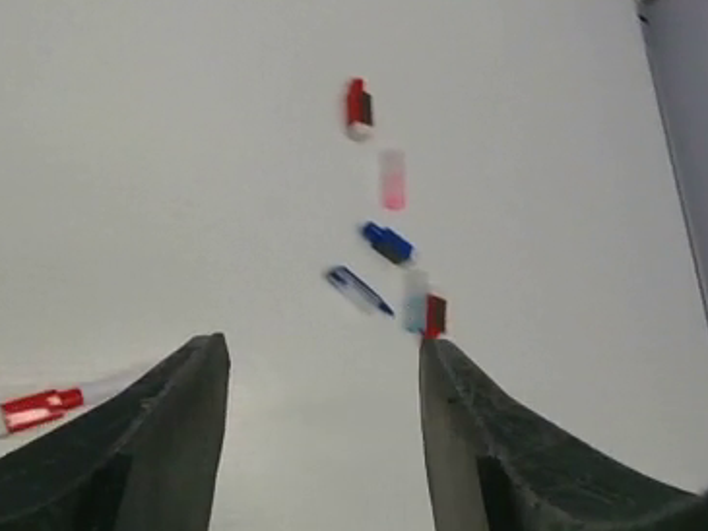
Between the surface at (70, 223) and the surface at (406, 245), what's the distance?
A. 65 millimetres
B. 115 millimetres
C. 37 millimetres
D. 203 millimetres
D.
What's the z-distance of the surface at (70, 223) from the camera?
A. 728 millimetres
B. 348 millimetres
B.
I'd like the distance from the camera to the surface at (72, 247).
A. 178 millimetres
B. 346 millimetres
B.
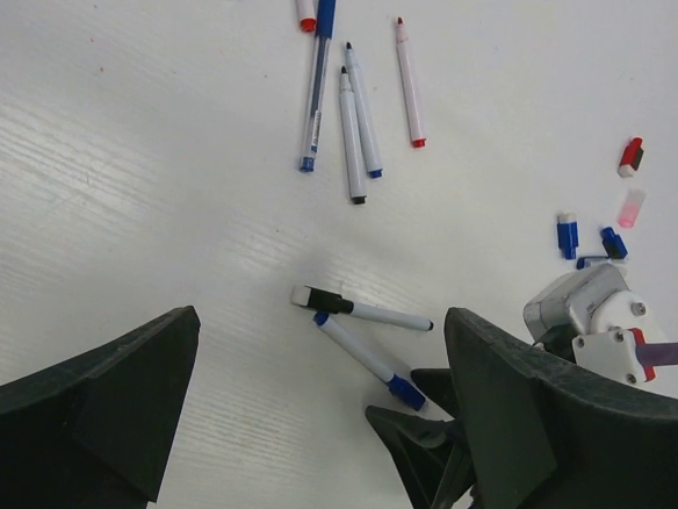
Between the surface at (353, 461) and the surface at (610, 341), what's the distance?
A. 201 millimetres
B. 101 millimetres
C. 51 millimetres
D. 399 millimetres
A.
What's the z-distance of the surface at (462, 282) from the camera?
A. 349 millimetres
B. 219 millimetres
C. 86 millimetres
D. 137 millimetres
A.
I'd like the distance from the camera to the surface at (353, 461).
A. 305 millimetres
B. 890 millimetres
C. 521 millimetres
A.
